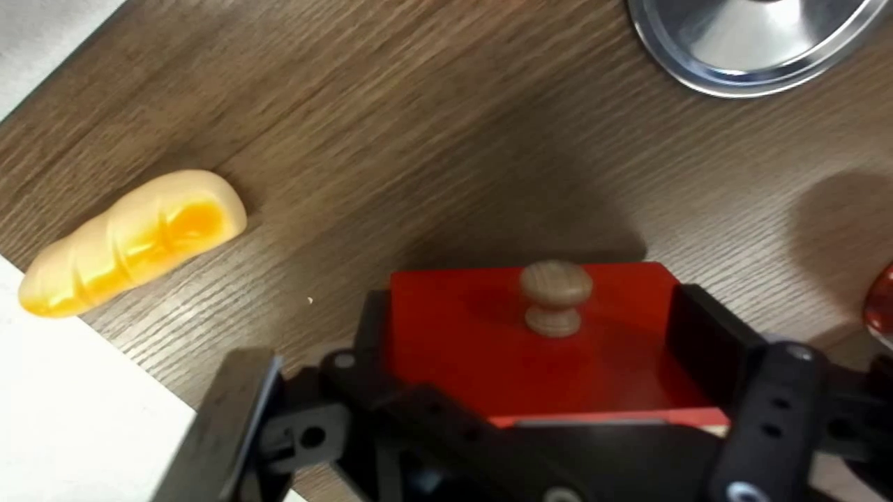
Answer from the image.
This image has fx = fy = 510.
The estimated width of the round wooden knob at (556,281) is 1.9 centimetres.
